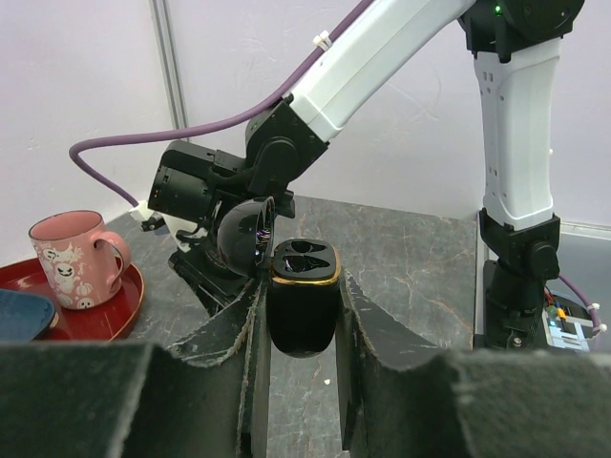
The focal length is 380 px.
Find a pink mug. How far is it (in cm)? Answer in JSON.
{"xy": [73, 242], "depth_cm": 47.0}
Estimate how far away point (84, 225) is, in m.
0.516
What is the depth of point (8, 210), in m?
0.620
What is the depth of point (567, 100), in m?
0.635
